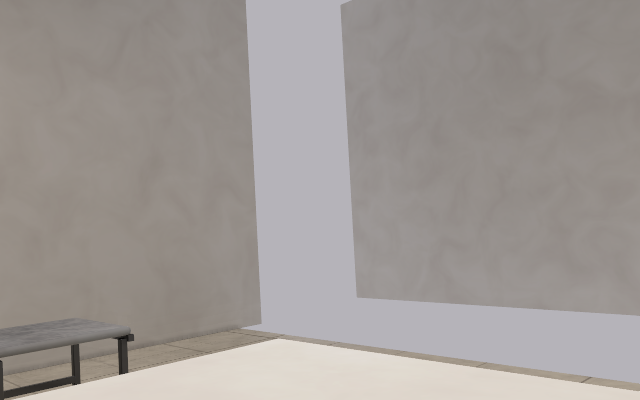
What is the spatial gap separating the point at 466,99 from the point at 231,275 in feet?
9.33

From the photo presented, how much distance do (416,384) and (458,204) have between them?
5.64 m

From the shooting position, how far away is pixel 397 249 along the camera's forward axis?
6504 millimetres

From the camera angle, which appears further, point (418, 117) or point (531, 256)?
point (418, 117)

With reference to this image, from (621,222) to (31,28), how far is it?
4734 millimetres

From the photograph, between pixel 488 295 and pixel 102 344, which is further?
pixel 488 295

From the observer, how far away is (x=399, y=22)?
254.19 inches

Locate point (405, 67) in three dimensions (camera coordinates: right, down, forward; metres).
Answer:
(0.917, -1.421, 6.406)

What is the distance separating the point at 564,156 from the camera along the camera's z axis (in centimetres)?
520.8

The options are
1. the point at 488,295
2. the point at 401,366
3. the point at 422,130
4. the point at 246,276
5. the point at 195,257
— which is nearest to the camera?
the point at 401,366

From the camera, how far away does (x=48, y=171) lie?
4163 millimetres

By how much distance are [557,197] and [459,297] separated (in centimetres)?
140.6

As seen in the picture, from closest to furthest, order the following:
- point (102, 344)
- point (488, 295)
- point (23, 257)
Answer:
point (23, 257) < point (102, 344) < point (488, 295)

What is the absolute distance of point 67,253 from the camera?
13.837 ft

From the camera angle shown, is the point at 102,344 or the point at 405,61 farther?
the point at 405,61

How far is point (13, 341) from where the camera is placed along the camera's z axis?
2.17 metres

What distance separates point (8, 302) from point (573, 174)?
14.765 feet

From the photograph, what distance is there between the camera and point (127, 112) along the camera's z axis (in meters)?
4.61

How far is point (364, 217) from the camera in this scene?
683.3cm

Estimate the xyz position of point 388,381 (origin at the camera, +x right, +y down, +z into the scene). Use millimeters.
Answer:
(56, 148, 485)

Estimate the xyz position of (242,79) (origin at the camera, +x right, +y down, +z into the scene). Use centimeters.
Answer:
(-70.6, -109.7, 543.8)

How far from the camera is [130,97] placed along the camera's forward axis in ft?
15.22

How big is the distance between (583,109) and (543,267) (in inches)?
55.97
